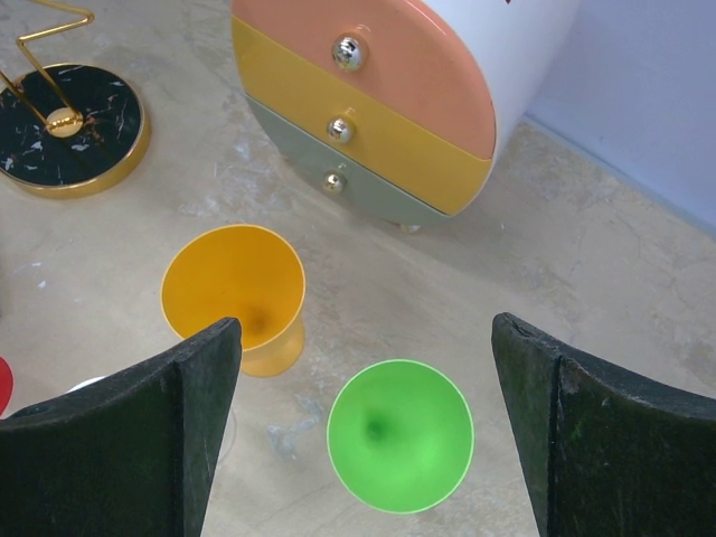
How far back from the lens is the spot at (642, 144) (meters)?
That's 0.508m.
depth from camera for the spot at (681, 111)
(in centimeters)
About 45.4cm from the camera.
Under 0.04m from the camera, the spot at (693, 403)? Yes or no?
No
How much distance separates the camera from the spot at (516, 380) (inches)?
The camera is 4.9in from the spot at (516, 380).
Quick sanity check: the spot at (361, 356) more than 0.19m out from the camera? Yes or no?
Yes
